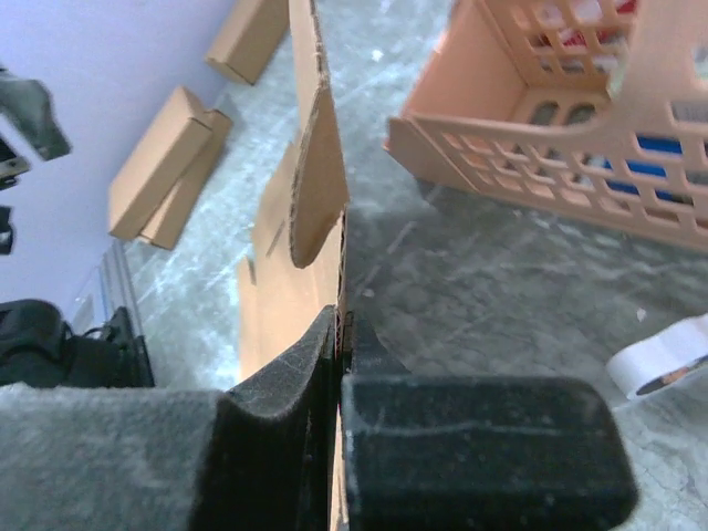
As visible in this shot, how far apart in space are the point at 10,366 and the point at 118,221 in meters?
0.217

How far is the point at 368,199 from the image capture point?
36.9cm

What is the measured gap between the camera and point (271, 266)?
0.415 m

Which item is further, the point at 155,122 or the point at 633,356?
the point at 155,122

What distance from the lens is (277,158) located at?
0.497 meters

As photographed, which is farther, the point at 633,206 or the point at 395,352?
the point at 395,352

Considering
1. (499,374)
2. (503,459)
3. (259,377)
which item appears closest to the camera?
(503,459)

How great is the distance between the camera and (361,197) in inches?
14.85

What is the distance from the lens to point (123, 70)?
25.10 inches

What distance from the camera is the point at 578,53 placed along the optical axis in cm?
24.6

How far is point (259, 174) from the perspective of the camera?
0.509 meters

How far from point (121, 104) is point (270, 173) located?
340 mm

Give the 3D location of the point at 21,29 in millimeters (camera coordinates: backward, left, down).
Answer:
(-562, 443, -303)

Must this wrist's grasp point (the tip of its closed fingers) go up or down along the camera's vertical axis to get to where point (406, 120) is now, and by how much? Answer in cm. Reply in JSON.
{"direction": "up", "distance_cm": 9.6}

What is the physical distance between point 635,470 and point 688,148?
5.46 inches

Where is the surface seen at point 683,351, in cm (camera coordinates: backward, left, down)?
(-17.3, -12.9, 3.6)

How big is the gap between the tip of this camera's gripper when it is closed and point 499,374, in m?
0.134

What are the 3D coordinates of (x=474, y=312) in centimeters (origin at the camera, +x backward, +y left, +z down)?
(-27.0, -6.9, 3.1)

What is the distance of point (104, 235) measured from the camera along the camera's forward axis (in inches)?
29.34

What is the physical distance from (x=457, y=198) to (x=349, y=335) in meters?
0.216

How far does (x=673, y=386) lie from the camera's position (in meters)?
0.193

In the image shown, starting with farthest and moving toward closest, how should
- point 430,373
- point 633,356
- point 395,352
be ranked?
point 395,352, point 430,373, point 633,356

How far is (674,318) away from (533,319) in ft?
0.216

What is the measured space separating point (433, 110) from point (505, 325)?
13.2 cm

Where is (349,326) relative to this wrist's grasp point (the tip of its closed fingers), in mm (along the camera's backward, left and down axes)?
(24, 1, 2)

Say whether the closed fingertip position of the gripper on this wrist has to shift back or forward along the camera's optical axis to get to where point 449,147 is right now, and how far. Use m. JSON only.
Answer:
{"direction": "forward", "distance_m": 0.101}

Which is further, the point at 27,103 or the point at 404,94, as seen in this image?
the point at 404,94
